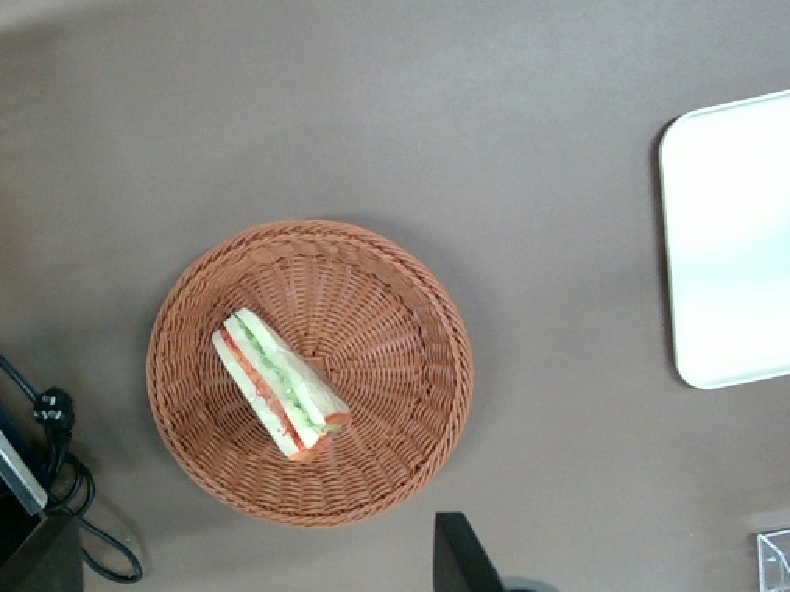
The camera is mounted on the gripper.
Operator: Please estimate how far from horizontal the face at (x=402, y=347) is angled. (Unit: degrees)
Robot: 0
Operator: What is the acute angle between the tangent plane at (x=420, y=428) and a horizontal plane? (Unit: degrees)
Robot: 49
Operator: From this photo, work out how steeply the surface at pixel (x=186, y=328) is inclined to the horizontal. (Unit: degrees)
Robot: 56
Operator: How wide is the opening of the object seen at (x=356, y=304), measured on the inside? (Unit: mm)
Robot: 274
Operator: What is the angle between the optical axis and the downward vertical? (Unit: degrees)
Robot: 13
